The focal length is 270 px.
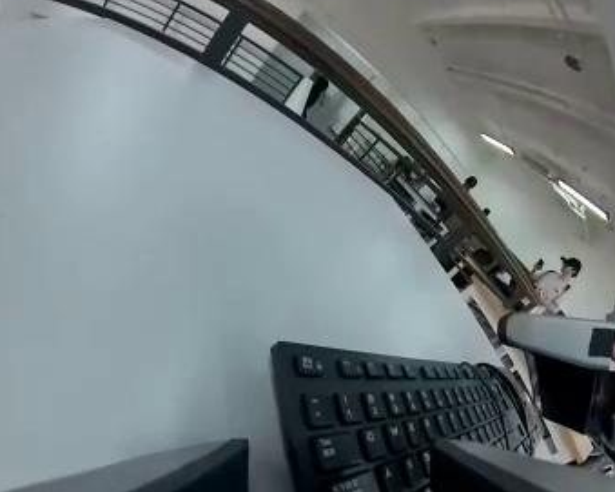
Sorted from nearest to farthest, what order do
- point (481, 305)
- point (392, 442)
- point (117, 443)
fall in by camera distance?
point (117, 443)
point (392, 442)
point (481, 305)

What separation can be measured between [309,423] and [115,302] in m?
0.101

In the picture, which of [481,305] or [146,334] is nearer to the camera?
[146,334]

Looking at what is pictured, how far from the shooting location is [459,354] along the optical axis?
1.053 ft

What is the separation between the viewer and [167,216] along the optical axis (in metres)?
0.176

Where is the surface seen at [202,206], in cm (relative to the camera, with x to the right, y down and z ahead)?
(-8.0, -3.2, 21.0)

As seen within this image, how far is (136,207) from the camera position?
164mm

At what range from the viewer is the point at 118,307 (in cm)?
10.9

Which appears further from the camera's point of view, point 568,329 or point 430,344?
point 430,344

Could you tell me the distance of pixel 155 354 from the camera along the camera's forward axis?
4.07 inches

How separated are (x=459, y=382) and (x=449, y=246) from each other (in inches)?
48.98

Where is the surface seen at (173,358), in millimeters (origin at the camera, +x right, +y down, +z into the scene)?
(-60, 46, 107)

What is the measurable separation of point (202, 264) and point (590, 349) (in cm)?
24.8

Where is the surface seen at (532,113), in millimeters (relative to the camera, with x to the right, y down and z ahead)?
(3662, -2480, 3702)

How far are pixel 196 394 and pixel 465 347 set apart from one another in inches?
15.75

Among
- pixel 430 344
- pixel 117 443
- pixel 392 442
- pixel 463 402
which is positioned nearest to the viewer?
pixel 117 443

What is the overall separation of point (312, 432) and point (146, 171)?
0.688 ft

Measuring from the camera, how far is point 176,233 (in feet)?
0.557

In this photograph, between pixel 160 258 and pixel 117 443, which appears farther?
pixel 160 258

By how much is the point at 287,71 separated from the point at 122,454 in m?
6.788

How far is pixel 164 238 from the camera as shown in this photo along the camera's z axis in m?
0.159

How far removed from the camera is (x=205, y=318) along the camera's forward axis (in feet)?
0.442

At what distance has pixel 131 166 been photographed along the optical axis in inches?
7.56
